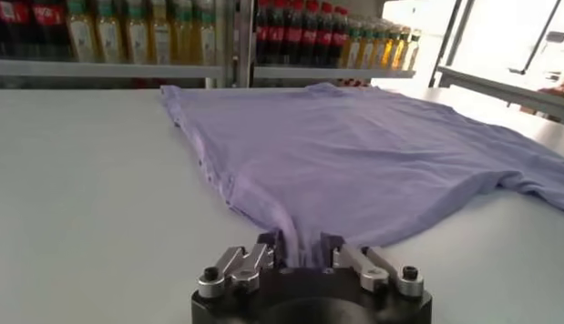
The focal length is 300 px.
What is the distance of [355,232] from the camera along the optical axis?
246 millimetres

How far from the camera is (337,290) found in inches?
5.99

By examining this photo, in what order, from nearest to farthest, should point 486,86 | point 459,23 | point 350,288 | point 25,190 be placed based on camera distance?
point 350,288, point 25,190, point 486,86, point 459,23

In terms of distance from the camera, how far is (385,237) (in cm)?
24.2

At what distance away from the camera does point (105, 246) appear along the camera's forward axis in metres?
0.206

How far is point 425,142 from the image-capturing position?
0.452 metres

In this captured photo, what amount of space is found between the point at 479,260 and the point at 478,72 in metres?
1.377

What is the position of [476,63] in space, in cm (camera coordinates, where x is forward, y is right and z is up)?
(272.5, 176.4, 89.6)

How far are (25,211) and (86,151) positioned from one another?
100 millimetres

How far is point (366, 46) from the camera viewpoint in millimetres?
1306

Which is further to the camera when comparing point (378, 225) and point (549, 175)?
point (549, 175)

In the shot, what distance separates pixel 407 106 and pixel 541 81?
1.036 metres

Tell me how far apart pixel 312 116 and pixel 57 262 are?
1.255ft

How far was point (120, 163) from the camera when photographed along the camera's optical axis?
0.989 feet

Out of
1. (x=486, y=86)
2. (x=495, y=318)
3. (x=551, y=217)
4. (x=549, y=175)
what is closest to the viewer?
(x=495, y=318)

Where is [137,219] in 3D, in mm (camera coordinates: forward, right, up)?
(234, -114, -45)

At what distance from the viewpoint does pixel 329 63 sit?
4.198 feet

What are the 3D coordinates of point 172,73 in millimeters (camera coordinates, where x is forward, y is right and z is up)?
(985, -357, 289)

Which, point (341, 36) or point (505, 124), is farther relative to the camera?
point (341, 36)

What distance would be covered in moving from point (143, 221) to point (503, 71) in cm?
177.4

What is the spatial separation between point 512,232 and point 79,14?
1072 millimetres

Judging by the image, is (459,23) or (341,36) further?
(459,23)

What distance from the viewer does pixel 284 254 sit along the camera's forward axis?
0.231 meters
